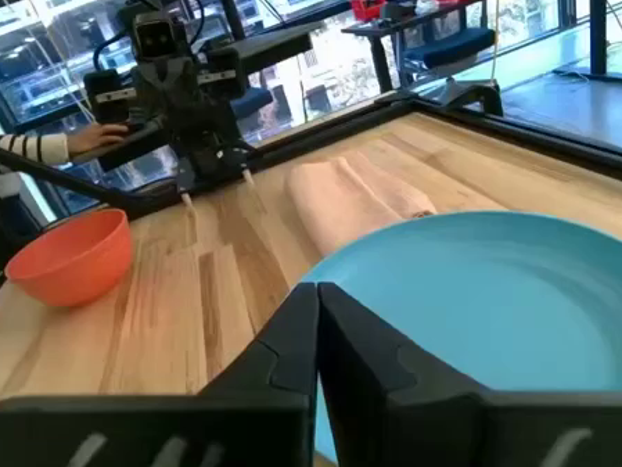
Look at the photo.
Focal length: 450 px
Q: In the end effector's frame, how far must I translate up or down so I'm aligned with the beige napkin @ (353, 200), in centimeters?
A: Down: 10.7 cm
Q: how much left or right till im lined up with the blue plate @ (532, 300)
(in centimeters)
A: Right: 17.1 cm
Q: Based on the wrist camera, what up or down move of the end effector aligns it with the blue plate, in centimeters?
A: Down: 10.7 cm
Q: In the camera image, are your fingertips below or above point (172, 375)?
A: Above
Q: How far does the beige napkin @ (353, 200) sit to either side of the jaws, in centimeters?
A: Right: 8.1 cm
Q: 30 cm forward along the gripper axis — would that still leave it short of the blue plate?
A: No
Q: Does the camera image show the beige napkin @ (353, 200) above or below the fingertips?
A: Above
